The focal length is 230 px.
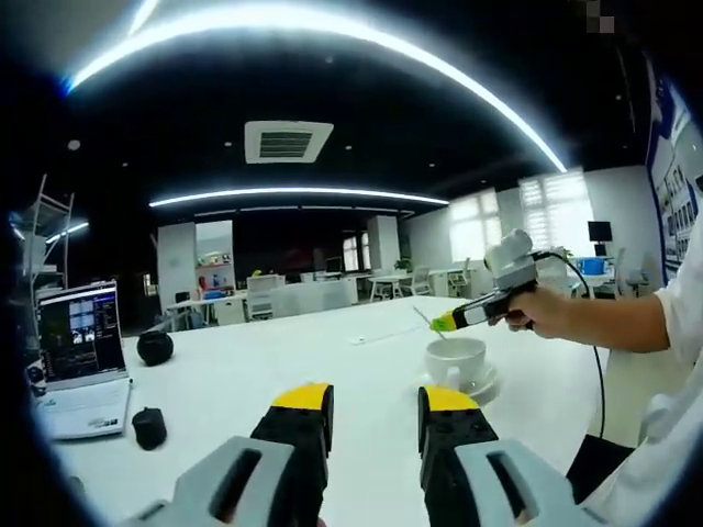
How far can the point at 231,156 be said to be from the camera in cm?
225.5

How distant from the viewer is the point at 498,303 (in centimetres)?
28.0

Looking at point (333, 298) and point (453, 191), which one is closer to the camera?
point (333, 298)

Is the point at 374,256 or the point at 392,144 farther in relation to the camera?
the point at 374,256

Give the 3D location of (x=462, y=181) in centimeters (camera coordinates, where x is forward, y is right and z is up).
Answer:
(421.1, 191.8, 206.7)

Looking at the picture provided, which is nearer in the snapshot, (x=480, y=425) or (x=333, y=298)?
(x=480, y=425)

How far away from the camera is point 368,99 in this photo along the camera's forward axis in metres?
1.78

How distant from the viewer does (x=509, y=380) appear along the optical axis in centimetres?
31.9

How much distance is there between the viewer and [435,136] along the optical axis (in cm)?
255.9

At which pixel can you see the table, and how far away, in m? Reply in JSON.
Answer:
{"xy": [242, 384], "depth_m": 0.387}

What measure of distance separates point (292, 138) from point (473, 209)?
435.2 cm

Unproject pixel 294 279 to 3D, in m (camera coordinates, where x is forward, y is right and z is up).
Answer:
(5.237, -1.754, 0.055)

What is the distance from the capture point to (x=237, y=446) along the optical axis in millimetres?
51

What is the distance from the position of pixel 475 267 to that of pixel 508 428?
16.976 feet

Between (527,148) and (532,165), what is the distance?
0.77 metres

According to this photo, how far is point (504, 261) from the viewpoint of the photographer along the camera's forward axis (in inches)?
11.01

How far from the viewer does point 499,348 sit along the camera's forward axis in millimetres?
460

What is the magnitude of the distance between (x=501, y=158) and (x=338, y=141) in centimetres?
269.1

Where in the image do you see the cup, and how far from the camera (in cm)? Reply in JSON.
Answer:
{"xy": [455, 360], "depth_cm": 29.4}
